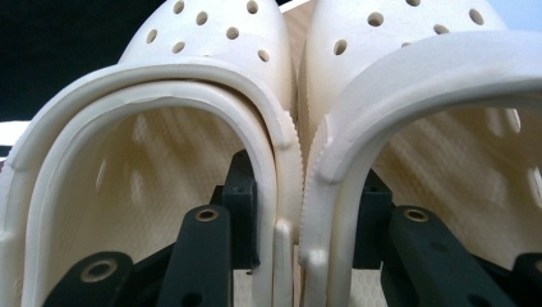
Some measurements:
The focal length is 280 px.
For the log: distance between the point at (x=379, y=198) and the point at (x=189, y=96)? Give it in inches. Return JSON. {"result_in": 2.3}
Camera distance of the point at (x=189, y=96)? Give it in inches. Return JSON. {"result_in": 3.0}
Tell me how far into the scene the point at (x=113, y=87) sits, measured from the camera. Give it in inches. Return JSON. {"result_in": 3.1}
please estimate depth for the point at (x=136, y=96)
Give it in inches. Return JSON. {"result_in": 3.1}
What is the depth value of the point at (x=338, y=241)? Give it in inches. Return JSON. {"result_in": 2.9}
